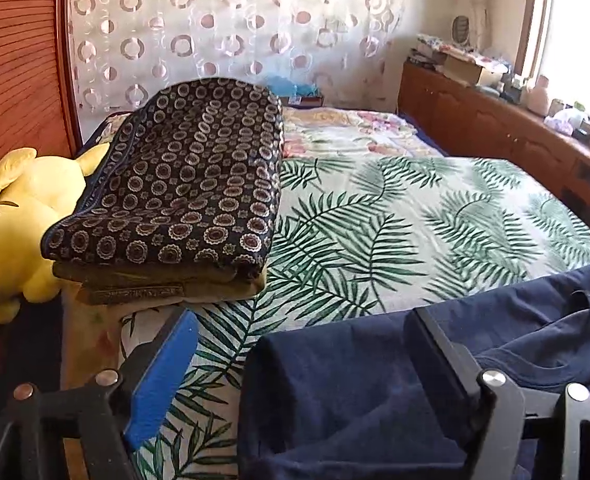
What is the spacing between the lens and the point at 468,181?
1.529 ft

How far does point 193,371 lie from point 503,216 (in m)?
0.43

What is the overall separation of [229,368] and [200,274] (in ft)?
0.22

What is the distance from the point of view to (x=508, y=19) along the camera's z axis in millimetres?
1400

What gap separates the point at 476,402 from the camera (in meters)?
0.06

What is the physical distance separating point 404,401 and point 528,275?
0.809 ft

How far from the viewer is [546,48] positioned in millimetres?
1283

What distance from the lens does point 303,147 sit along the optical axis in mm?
1167

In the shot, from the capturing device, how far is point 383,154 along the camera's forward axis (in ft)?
3.87

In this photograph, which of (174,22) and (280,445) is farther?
(174,22)

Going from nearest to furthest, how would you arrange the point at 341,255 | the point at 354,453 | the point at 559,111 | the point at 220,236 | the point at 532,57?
the point at 354,453 < the point at 220,236 < the point at 341,255 < the point at 559,111 < the point at 532,57

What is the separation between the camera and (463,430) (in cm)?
6.3

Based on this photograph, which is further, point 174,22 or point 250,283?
point 174,22

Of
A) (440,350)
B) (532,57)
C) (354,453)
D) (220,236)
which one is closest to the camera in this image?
(440,350)

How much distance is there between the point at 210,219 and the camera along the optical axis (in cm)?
21.7

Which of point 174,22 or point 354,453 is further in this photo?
point 174,22

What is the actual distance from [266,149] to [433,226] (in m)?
0.21

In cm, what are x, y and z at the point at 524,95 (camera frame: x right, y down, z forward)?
(134.9, -84.4, 141.2)

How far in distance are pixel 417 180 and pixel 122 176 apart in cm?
38.5

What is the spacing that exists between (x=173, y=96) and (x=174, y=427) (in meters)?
0.36

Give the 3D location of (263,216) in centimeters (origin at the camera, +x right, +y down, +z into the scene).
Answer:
(-2.3, -1.7, 23.4)

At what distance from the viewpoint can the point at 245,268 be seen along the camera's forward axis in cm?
20.3

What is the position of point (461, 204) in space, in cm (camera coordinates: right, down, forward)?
(23.2, -4.9, 40.8)
